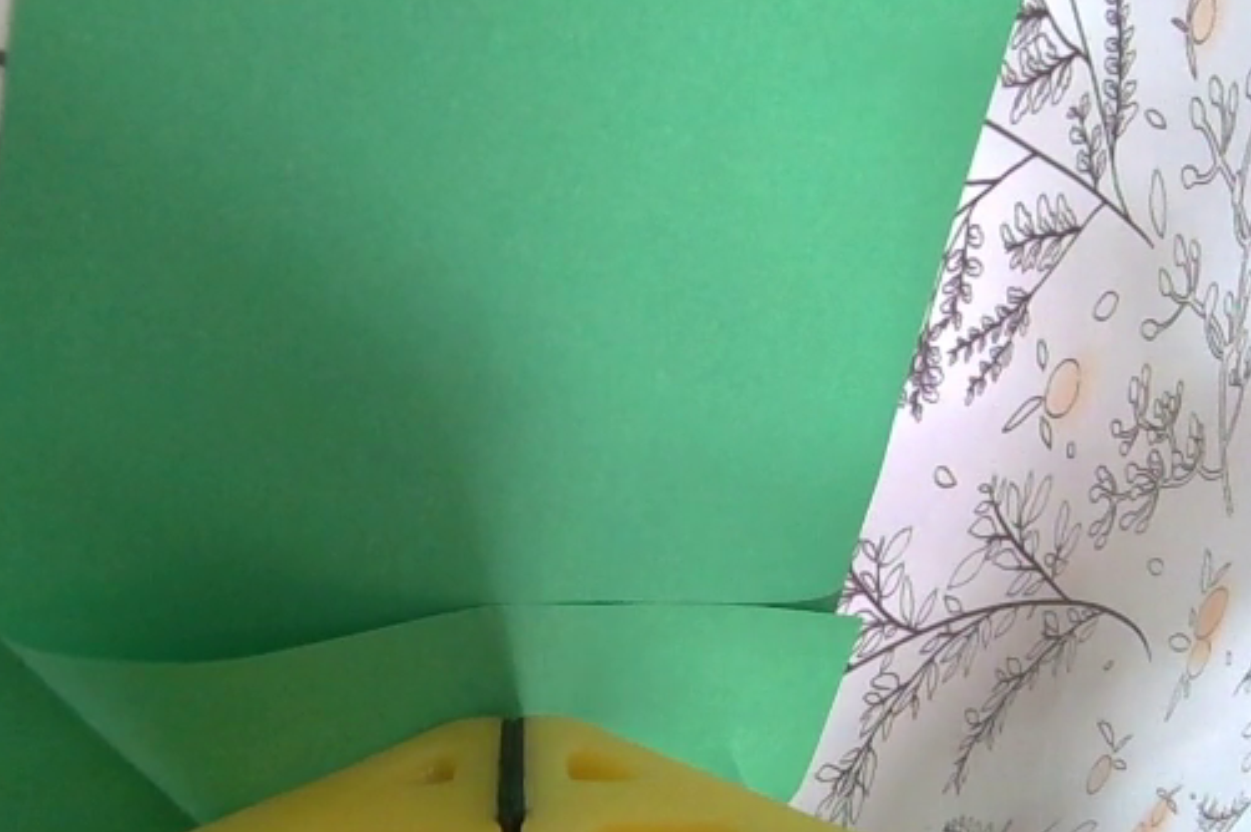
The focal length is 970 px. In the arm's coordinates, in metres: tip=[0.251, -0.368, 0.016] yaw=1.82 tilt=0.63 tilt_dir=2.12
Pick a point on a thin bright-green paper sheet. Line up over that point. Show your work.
Thin bright-green paper sheet: at (479, 168)
Spot straight below the gripper: (503, 754)
Offset right in the image ≈ -0.002 m
Offset up in the image ≈ 0.056 m
Image right, in the arm's axes = (cos(yaw), sin(yaw)) = (cos(1.82), sin(1.82)) = (-0.247, 0.969)
Image up, in the arm's axes = (-sin(yaw), cos(yaw)) = (-0.969, -0.247)
Move = offset right × image right + offset up × image up = -0.002 × (-0.247, 0.969) + 0.056 × (-0.969, -0.247) = (-0.054, -0.016) m
Goal = tip + move = (0.251, -0.368) + (-0.054, -0.016) = (0.197, -0.384) m
Length of the move = √((-0.054)² + (-0.016)²) = 0.056 m
Lined up before moving (within 0.02 m)? 0.056 ≥ 0.02, so no
